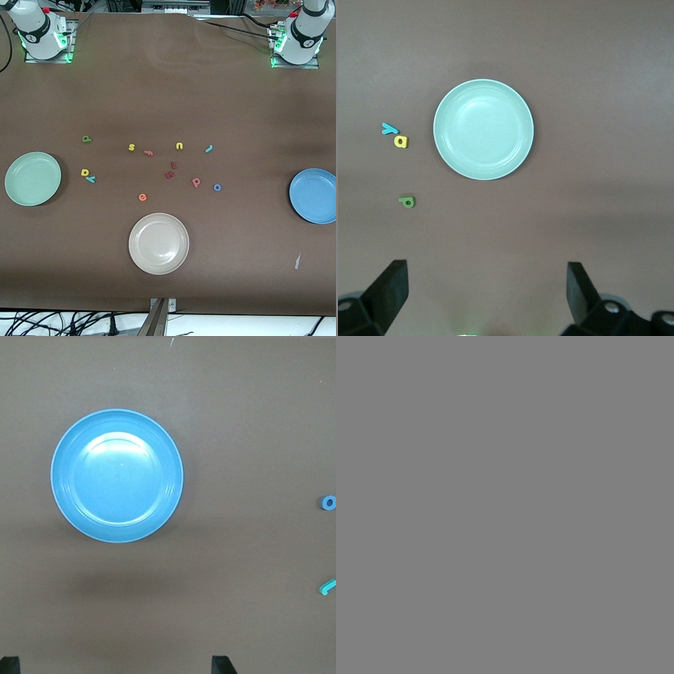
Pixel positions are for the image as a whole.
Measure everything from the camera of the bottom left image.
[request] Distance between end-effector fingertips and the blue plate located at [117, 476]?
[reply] 37.5 cm
